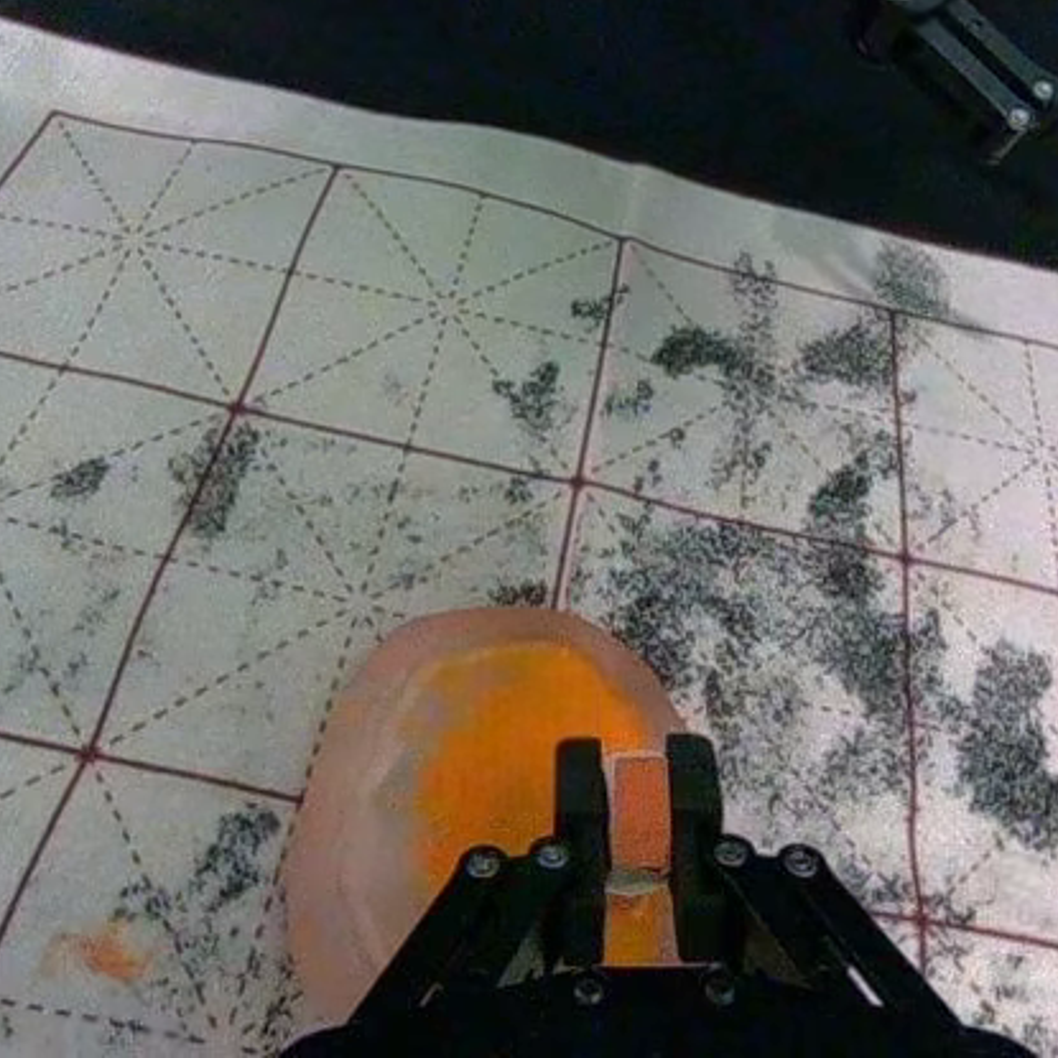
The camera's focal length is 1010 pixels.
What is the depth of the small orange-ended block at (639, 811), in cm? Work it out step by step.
True size ≈ 1.7 cm
Opposite edges: (639, 753), (639, 868)
Size in the image = 868 − 753 = 115 px
Depth = focal length × true size ÷ size in the image = 1010 × 1.7 ÷ 115 = 14.9 cm
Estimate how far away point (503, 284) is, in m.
0.320
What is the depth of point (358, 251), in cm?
31.8
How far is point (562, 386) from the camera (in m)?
0.304
